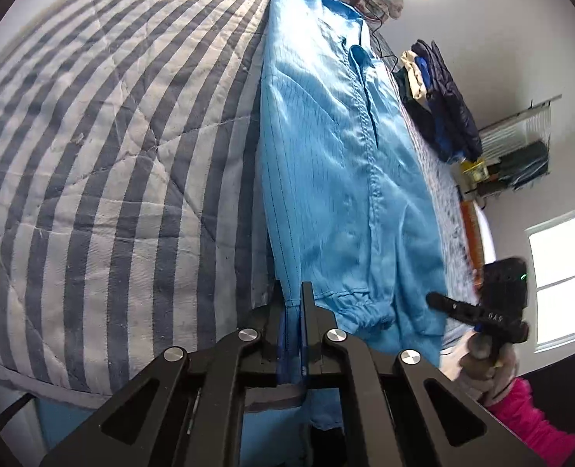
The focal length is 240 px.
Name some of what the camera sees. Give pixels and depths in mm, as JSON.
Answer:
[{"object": "bed", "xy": [98, 176], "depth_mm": 88}, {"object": "striped quilt", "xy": [98, 157], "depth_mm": 89}, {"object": "light blue pinstriped garment", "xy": [331, 184], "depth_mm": 195}]

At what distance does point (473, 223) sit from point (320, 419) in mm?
2035

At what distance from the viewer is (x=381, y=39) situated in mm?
1002

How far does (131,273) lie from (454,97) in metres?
0.640

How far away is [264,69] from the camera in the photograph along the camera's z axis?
16.3 cm

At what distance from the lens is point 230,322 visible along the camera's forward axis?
117mm

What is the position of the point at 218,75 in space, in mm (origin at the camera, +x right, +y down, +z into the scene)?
(-54, -120, 149)

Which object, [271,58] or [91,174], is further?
[271,58]

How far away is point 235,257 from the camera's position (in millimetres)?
129

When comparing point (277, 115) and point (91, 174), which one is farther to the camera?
point (277, 115)

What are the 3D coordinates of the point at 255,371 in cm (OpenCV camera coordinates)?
(-1.0, 4.3, 6.5)

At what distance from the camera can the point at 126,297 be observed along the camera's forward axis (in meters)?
0.086

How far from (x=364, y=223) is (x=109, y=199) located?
0.198m

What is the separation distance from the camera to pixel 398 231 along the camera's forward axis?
0.803ft

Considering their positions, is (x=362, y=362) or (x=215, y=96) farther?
(x=215, y=96)

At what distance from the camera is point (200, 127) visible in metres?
0.132

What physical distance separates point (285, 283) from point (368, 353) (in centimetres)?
6.5

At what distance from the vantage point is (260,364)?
6.9cm
